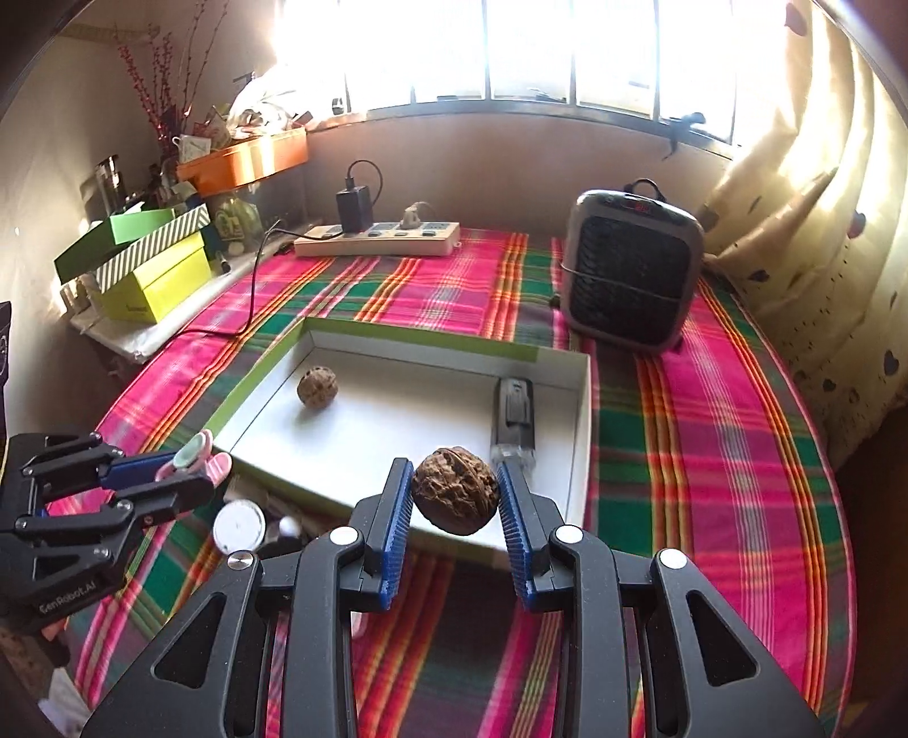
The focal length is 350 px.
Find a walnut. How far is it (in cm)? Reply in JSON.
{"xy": [455, 487], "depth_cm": 10.4}
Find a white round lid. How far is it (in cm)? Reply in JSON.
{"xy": [238, 529], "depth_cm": 15.0}
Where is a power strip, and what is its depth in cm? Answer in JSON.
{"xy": [433, 239], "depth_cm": 43.3}
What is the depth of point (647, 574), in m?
0.06
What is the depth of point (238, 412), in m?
0.23
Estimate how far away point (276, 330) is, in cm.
34.0
